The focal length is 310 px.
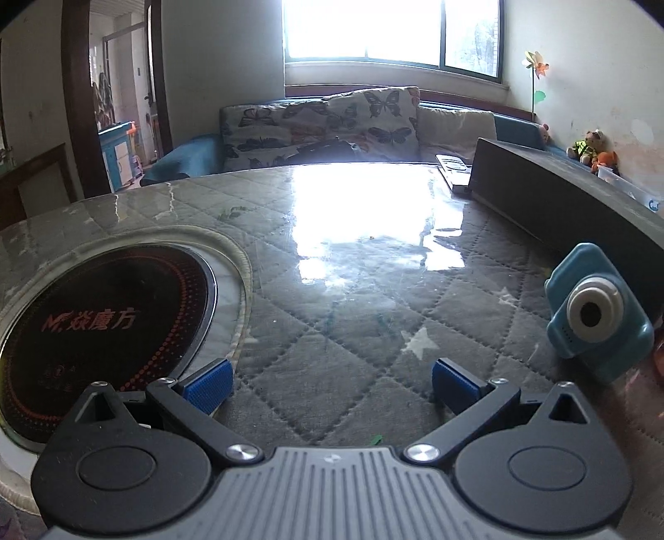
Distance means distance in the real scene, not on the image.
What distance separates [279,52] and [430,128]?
1067mm

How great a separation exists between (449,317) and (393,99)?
1854 millimetres

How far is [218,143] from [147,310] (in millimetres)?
1473

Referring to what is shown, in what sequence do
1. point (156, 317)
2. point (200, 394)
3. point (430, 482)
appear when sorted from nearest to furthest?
point (430, 482) → point (200, 394) → point (156, 317)

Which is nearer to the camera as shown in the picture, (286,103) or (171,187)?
(171,187)

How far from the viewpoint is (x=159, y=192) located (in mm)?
383

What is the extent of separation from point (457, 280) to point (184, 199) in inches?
12.83

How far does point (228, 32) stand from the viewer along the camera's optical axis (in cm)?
136.5

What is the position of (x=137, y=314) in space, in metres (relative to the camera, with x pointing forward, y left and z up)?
(0.186, 0.135, -0.019)

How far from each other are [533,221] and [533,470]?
28.0cm

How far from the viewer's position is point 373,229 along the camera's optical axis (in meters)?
0.266

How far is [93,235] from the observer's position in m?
0.291

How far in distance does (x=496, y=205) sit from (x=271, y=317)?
0.269m

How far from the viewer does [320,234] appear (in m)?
0.259

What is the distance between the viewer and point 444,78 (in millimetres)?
2100

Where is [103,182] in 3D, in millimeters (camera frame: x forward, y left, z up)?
(2021, 1949, 884)

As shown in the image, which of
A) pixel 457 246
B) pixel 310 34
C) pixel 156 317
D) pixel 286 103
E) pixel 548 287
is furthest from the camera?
pixel 310 34

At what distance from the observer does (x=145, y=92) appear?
2.818 meters

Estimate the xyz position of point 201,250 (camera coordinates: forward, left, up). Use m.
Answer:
(0.249, 0.112, 0.031)

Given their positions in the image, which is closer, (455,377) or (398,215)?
(455,377)

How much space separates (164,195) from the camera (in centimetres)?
37.0

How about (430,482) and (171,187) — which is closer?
(430,482)

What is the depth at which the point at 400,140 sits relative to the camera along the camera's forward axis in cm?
168.1
